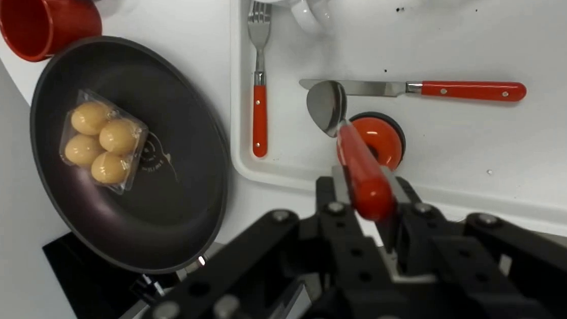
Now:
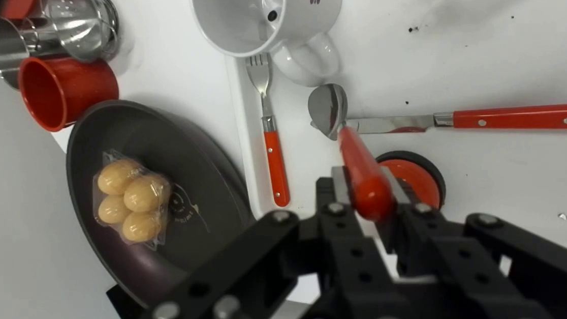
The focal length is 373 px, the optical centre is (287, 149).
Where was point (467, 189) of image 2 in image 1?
[423, 147]
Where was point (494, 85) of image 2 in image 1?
[455, 63]
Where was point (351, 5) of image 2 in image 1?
out of view
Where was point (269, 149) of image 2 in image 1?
[256, 102]
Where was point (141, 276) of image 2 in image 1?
[97, 222]
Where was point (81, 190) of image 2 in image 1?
[42, 131]
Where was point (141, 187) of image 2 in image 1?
[118, 128]
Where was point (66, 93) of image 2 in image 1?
[54, 23]
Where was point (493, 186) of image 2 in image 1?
[444, 146]
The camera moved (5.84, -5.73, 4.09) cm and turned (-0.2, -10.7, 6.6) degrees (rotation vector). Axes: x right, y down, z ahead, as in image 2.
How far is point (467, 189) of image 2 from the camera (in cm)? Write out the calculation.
Same point in image 1: (423, 147)
Lens distortion: small
Corrected for the turn = (423, 147) rotated by (0.2, 10.7, -6.6) degrees = (507, 124)
Parallax in y = 124 - 189 = -65 px
Pixels from centre = 124 - 149 = -25 px
Depth = (focal length · move down - pixels from centre · move ahead) / parallax = (373 · (-5.73) - (-25) · 4.09) / (-65) = (-2137.29 - (-102.25)) / (-65) = -2035.04 / (-65) = 31.3 cm
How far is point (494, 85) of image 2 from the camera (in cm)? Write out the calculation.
Same point in image 1: (455, 63)
Lens distortion: small
Corrected for the turn = (455, 63) rotated by (0.2, 10.7, -6.6) degrees = (535, 27)
Parallax in y = 27 - 85 = -58 px
Pixels from centre = 27 - 149 = -122 px
Depth = (focal length · move down - pixels from centre · move ahead) / parallax = (373 · (-5.73) - (-122) · 4.09) / (-58) = (-2137.29 - (-498.98)) / (-58) = -1638.31 / (-58) = 28.2 cm
